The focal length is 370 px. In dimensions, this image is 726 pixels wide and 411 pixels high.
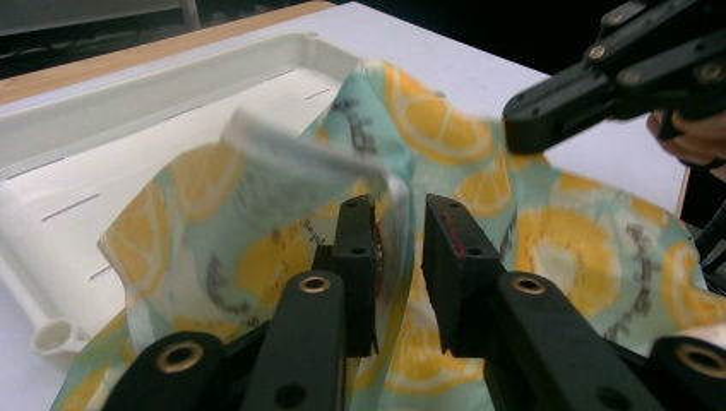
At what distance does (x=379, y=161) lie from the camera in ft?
0.44

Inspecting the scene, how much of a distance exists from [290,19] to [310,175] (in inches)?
18.72

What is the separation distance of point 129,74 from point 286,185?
347mm

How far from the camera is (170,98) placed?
0.33 metres

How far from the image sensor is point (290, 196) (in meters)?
0.13

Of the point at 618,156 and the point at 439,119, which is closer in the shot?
the point at 439,119

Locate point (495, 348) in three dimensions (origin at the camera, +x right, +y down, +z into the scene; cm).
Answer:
(2.6, 2.8, 7.2)

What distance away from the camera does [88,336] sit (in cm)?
19.0

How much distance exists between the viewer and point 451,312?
0.08 meters

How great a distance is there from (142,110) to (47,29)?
5.459 ft

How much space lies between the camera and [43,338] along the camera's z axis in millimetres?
155

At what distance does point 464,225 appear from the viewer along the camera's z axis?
9.0 cm

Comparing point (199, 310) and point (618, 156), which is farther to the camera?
point (618, 156)

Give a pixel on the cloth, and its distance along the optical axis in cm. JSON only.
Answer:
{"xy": [478, 172], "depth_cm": 15.6}

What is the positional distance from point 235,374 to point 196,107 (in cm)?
33.3

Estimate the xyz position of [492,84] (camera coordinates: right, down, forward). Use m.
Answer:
(0.158, -0.148, 0.454)

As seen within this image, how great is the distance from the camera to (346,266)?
0.08 m

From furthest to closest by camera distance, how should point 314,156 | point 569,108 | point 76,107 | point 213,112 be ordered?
1. point 213,112
2. point 76,107
3. point 569,108
4. point 314,156
